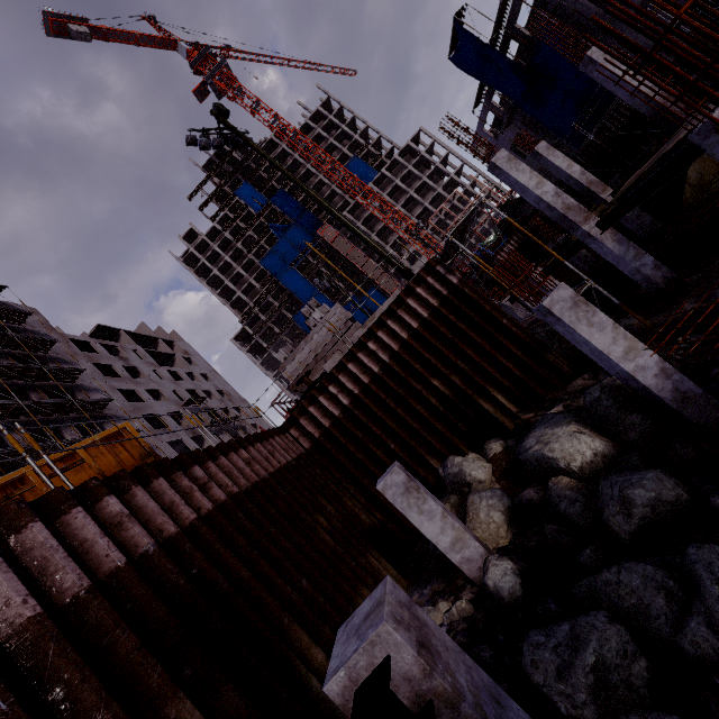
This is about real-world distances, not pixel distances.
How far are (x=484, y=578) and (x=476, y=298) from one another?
27.3 feet

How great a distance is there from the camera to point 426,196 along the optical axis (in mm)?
78500

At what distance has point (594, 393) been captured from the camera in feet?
27.8

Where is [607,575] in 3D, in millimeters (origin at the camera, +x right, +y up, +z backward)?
(3502, -3057, -5082)

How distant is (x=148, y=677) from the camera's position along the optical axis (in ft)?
11.3

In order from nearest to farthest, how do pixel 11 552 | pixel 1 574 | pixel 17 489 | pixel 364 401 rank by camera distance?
1. pixel 1 574
2. pixel 11 552
3. pixel 17 489
4. pixel 364 401

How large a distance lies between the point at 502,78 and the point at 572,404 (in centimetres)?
3536

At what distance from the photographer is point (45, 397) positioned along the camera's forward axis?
2864 centimetres

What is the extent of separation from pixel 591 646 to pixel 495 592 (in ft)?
6.27

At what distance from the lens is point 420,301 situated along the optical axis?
12352 mm

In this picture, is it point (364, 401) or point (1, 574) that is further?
point (364, 401)

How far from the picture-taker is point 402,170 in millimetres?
79625

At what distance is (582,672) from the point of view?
4125 mm

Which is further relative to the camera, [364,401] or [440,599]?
[364,401]

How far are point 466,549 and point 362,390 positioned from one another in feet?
20.5

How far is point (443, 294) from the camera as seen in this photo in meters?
12.2

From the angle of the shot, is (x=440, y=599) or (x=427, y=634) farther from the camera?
(x=440, y=599)

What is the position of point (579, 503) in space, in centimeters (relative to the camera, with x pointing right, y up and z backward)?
(423, -278, -693)

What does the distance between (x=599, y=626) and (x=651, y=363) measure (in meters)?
4.82

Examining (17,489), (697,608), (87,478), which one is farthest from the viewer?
(87,478)

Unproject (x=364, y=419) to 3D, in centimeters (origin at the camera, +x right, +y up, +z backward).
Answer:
(17, -202, -1206)

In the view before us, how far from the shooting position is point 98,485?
4.79 m

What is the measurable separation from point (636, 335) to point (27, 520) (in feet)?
46.0
